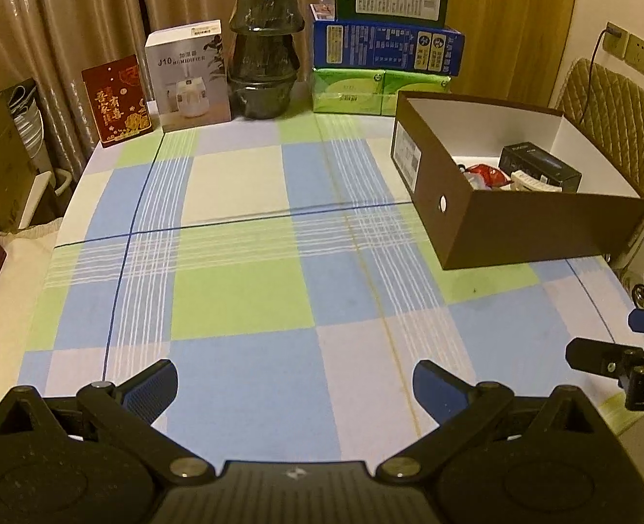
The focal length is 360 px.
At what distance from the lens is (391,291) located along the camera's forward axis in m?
0.389

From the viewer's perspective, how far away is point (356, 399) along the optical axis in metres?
0.304

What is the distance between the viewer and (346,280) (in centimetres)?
39.6

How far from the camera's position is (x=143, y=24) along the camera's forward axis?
1136 mm

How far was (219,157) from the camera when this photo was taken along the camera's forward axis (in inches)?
21.64

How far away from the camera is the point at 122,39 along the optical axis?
3.788ft

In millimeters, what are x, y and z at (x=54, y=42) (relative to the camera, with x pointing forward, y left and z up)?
(997, 1095, 949)

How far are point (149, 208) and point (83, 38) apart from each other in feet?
4.313

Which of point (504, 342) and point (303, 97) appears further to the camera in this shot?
point (303, 97)

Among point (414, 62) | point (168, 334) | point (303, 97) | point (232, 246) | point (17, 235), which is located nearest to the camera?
point (168, 334)

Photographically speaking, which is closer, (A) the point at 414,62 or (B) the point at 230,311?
(B) the point at 230,311

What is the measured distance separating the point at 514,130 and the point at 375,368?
0.487m

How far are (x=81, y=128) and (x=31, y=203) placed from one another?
53.3 cm

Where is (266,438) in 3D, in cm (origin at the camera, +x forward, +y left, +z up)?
(27.7, 4.5, -14.8)

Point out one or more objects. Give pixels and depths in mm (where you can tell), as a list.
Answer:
- checked tablecloth [254, 282]: 391 mm
- white humidifier carton [189, 78]: 541 mm
- side table [5, 322]: 612 mm
- brown cardboard box [522, 228]: 372 mm
- black carton [541, 166]: 482 mm
- padded chair [619, 117]

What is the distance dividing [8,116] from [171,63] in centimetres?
98.2

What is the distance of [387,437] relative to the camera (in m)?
0.281

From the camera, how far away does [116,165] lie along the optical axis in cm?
53.9
